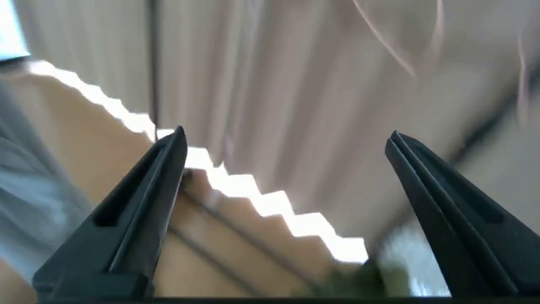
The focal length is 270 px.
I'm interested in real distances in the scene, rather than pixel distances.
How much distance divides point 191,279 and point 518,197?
103.1cm

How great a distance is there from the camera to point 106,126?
128.2cm

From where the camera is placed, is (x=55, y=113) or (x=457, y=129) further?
(x=55, y=113)

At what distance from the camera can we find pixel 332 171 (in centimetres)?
97.2

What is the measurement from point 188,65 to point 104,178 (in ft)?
1.863

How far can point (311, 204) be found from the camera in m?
1.117

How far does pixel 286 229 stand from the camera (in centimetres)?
110.4

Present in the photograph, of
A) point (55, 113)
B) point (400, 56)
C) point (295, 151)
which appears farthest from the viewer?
point (55, 113)

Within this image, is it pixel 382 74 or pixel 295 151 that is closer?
pixel 382 74

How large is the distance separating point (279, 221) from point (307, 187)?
18.6 centimetres

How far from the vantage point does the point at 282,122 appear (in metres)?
0.937

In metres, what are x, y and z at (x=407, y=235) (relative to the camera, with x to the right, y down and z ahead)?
(0.351, 0.206, 0.691)

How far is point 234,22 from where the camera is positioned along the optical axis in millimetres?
798

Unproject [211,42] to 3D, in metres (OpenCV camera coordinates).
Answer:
(-0.182, -0.349, 0.855)

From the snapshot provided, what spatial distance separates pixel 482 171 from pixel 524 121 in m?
0.172

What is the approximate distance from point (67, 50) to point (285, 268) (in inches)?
49.24

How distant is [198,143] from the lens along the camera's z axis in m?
1.157

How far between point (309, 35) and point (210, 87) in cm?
39.4

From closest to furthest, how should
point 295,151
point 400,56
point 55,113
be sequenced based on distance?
point 400,56 → point 295,151 → point 55,113

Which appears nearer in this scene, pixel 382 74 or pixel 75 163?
pixel 382 74

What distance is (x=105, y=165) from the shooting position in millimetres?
1125

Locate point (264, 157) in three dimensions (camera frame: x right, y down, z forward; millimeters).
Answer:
(-18, 14, 1066)

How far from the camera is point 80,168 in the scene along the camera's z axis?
109.4 cm
